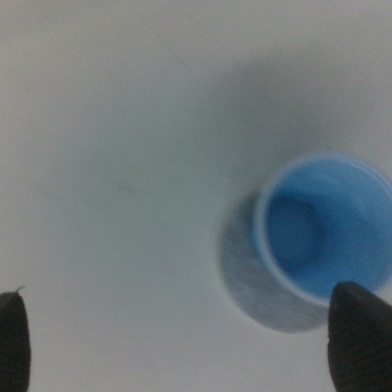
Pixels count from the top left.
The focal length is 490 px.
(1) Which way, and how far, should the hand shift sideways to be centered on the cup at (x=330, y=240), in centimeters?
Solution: right by 8.9 cm
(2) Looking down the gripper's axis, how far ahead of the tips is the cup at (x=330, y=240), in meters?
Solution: 0.149 m
